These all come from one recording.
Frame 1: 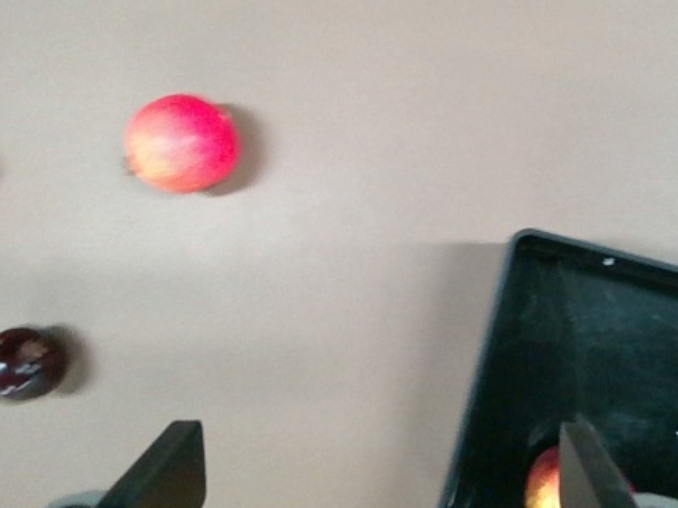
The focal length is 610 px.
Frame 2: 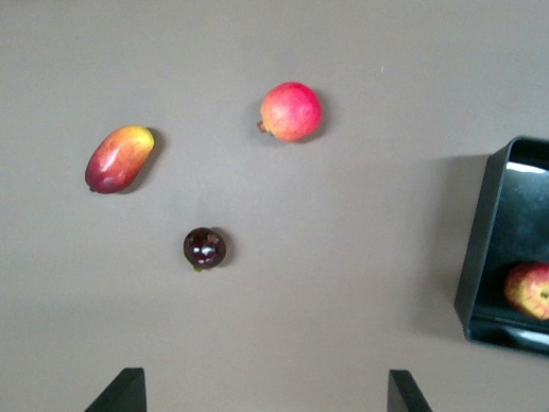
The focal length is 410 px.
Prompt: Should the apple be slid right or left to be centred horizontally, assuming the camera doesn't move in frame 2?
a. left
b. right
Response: a

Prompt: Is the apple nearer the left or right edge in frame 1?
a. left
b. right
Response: a

